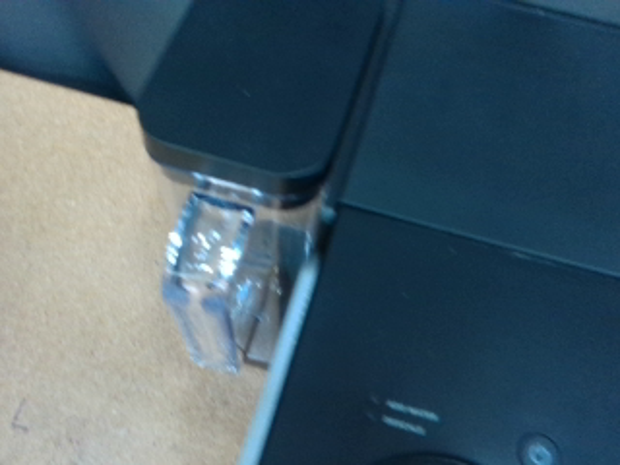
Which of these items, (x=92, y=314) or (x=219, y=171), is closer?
(x=219, y=171)

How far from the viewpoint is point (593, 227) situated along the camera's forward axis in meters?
0.212

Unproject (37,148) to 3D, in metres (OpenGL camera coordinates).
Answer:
(-0.265, 0.079, -0.562)

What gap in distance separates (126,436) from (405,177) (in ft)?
1.129

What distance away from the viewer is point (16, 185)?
0.543 meters

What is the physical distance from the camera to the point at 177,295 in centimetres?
23.6

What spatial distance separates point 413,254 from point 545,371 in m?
0.055

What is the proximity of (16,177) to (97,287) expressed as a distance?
0.139 meters

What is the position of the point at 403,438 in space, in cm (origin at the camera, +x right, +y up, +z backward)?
(2.5, -6.0, -17.4)

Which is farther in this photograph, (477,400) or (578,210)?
(578,210)

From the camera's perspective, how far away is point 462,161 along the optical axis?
0.727 ft

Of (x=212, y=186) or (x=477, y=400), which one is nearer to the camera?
(x=477, y=400)

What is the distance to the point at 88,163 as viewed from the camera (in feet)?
1.835

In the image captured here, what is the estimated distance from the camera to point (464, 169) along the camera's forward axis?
22.0 cm

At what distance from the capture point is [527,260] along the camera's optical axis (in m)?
0.204

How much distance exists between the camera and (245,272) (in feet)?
0.847

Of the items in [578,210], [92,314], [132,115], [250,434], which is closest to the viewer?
[250,434]

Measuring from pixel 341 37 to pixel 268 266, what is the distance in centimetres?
11.9

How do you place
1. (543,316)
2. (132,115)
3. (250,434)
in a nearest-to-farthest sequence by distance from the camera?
(250,434)
(543,316)
(132,115)

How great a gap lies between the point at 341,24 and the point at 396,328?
132 millimetres

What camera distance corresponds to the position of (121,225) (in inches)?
20.97

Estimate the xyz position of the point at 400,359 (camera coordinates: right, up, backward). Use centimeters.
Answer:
(2.5, -4.0, -18.5)

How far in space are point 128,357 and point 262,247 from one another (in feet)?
0.863
